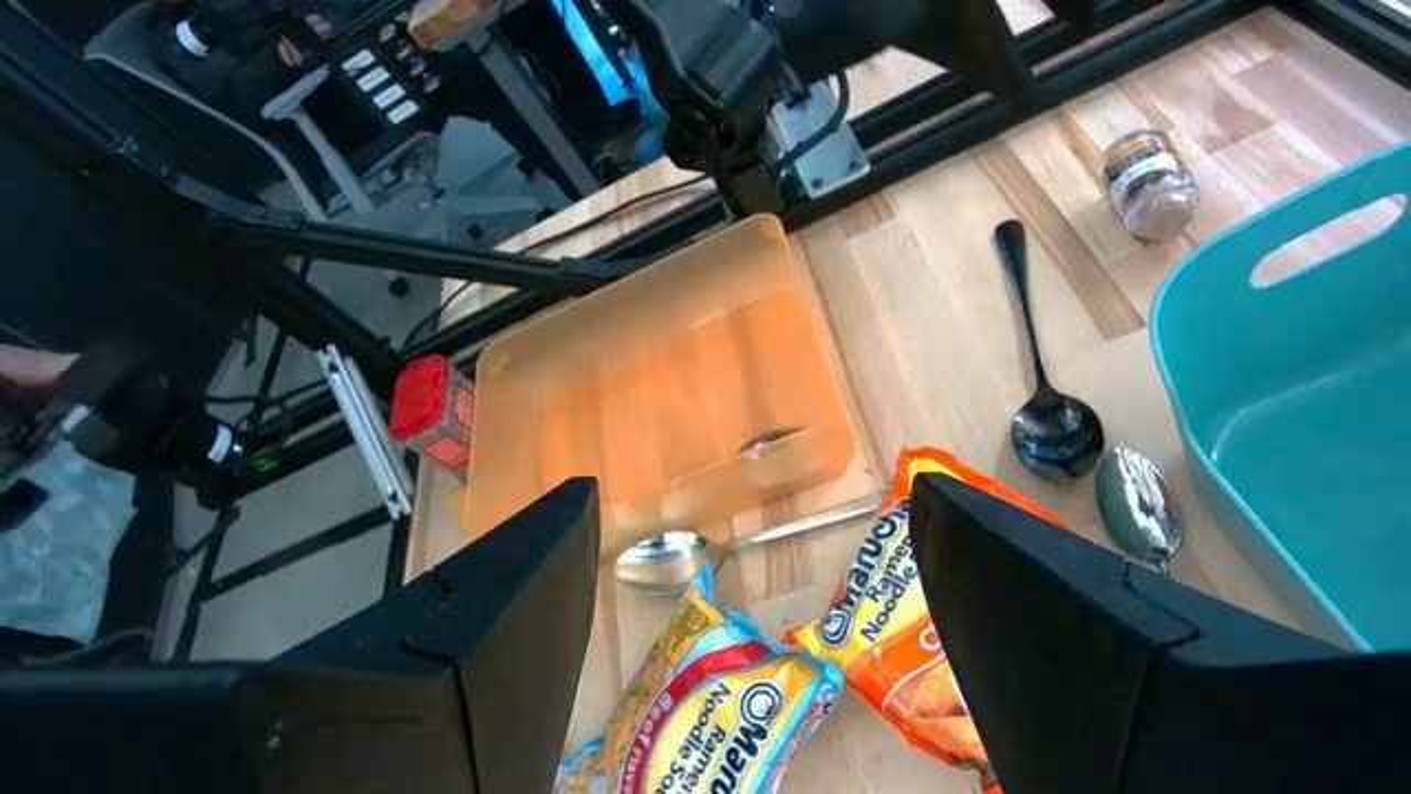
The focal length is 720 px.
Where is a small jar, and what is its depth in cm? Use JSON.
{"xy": [1147, 179], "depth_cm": 40.6}
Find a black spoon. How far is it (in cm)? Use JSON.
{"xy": [1032, 351], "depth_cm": 41.9}
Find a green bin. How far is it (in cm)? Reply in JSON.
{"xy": [1301, 378], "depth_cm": 33.8}
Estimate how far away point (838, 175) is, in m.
0.546
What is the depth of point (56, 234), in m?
2.464
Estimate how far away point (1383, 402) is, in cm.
32.4
